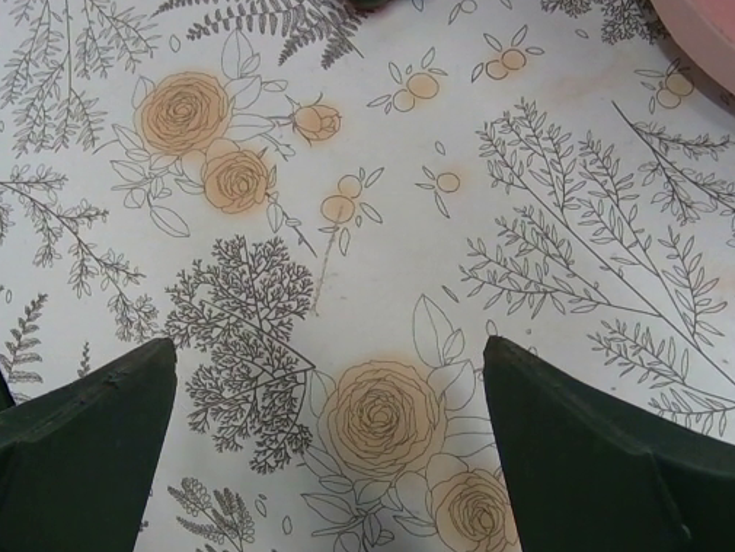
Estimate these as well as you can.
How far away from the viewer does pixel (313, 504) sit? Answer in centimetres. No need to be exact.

That's 18 cm.

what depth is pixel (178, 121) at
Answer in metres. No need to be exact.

Somewhere near 0.23 m.

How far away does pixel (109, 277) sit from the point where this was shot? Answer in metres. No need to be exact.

Roughly 0.21 m from the viewpoint.

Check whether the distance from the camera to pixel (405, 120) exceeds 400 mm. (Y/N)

N

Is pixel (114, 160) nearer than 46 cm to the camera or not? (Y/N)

Y

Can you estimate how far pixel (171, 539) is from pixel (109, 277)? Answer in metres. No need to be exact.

Best guess: 0.10 m.

